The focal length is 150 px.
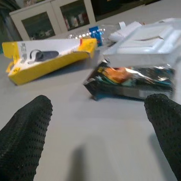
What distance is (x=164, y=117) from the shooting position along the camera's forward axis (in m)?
0.083

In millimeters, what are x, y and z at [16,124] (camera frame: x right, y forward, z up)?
(-32, 66, -15)

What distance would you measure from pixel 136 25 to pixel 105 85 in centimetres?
23.5

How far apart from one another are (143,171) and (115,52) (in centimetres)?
18.1

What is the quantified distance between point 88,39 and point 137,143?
26.2cm

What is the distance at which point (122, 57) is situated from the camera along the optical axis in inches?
9.20

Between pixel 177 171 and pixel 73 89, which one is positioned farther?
pixel 73 89

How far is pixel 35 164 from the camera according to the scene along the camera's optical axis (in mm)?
72

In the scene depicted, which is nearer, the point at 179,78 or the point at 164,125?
the point at 164,125

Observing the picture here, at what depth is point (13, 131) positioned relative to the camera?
0.206 feet

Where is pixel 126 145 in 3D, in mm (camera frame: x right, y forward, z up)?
(33, 139, -50)

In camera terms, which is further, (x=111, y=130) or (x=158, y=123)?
(x=111, y=130)

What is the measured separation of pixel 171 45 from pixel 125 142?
0.166 m

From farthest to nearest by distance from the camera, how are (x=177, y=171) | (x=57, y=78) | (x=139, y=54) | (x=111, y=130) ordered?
(x=57, y=78) → (x=139, y=54) → (x=111, y=130) → (x=177, y=171)

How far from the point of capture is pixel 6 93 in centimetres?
30.5

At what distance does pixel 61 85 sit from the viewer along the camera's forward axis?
0.870 ft

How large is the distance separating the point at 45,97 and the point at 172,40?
23.0 cm

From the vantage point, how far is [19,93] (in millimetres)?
285

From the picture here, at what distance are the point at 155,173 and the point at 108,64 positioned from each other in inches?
6.31

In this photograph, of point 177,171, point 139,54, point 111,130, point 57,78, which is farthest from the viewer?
point 57,78

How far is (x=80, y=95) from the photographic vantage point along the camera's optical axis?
22.3 cm

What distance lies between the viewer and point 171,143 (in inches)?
2.96

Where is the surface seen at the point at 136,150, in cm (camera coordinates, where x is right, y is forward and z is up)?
(3.9, 13.3, -5.2)
